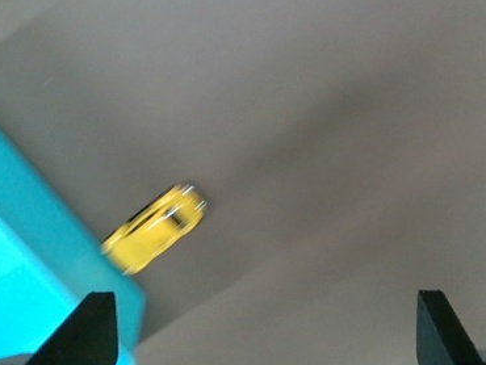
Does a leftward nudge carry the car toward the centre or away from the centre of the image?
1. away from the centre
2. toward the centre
1.

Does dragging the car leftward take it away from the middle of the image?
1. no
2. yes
2.

